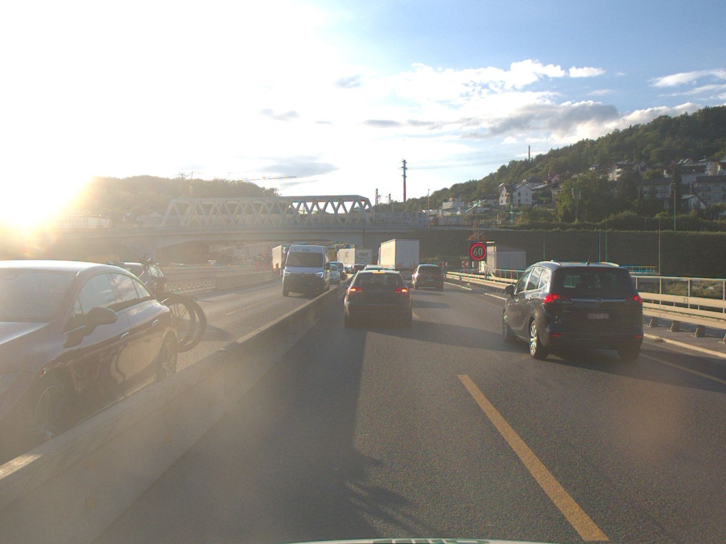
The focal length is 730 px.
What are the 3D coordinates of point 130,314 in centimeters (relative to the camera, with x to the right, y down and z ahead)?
(-222, 39, 708)

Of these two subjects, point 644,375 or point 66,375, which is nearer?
point 66,375

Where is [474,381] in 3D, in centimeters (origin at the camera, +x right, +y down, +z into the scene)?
(153, 143, 1001)

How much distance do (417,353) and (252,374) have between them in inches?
180

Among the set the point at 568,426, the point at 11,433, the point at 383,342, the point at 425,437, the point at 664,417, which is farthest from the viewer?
the point at 383,342

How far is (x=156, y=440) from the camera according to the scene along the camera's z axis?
17.3 feet

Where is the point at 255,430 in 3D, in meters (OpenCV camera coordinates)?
(-1.00, 1.41, 6.86)

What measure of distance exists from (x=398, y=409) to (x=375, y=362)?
3.78 meters

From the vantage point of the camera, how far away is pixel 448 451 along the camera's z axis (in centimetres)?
613

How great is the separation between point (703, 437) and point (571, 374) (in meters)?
4.04

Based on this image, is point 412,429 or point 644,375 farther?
point 644,375

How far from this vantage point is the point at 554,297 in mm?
11416

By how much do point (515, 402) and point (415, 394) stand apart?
122cm

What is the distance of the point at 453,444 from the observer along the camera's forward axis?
6.31m

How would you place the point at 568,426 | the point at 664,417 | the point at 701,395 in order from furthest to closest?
1. the point at 701,395
2. the point at 664,417
3. the point at 568,426

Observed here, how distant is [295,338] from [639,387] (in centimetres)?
667

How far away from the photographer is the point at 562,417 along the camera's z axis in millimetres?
7638

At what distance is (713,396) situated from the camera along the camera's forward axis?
893 centimetres

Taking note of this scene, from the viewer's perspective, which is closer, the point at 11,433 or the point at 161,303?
the point at 11,433

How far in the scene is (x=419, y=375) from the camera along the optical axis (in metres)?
10.5

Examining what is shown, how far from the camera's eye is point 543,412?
775 centimetres

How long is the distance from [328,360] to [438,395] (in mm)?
3646

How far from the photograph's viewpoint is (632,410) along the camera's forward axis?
7.97 meters
